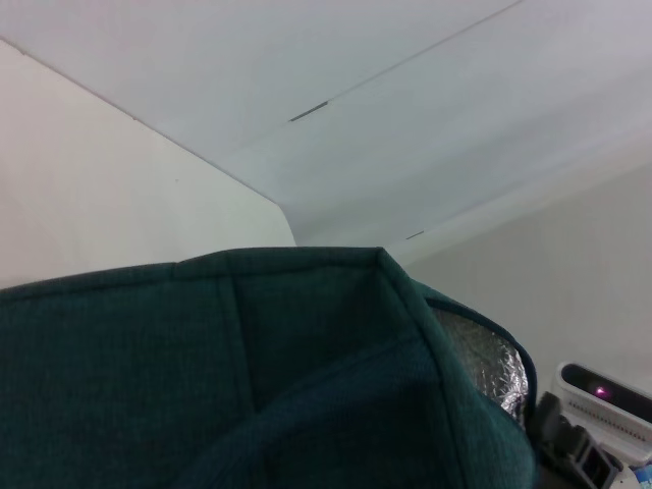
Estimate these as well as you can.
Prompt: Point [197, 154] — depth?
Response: approximately 640mm

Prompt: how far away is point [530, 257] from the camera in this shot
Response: approximately 1409mm

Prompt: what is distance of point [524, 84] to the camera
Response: approximately 731mm

